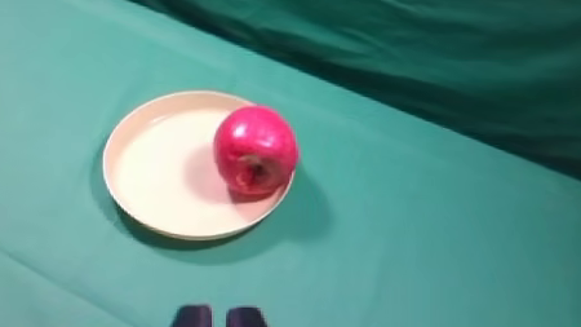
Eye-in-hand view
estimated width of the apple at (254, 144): 7.0 centimeters
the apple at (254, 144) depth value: 66.1 centimeters
